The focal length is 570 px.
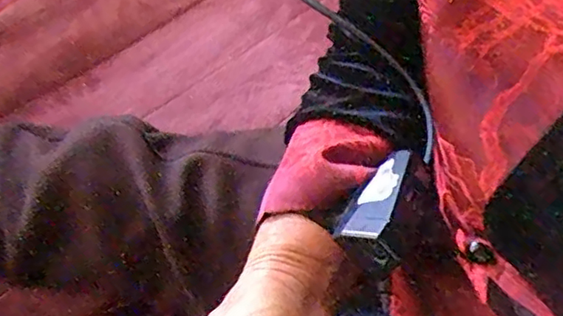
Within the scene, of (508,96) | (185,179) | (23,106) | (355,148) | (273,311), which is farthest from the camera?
(23,106)

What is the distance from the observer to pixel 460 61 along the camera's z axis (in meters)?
0.237

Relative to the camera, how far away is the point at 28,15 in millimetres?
657

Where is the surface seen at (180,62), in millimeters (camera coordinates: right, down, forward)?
(-117, -111, 653)

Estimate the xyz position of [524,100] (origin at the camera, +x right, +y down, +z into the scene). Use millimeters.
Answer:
(93, -22, 229)

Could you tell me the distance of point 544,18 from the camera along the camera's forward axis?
0.717 feet

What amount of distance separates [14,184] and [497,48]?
0.412 m

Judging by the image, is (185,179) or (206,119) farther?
(206,119)

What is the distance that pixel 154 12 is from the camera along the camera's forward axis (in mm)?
680

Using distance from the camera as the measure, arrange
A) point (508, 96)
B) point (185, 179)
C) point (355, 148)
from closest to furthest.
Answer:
point (508, 96), point (355, 148), point (185, 179)

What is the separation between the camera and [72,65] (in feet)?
2.093

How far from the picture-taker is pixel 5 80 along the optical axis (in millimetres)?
617

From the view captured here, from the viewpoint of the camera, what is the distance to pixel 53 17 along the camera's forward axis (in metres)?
0.660

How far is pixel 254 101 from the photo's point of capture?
63.6 cm

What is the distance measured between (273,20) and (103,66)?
20.8cm

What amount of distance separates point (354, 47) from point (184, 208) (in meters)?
0.178

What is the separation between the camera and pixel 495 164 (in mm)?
235

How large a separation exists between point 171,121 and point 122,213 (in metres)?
0.187

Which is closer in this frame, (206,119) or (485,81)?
(485,81)

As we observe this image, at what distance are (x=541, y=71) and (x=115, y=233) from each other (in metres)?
0.343

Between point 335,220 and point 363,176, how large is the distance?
0.094 feet

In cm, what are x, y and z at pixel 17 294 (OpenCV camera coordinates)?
(-23.3, 12.1, 49.0)

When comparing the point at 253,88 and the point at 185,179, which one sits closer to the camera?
the point at 185,179
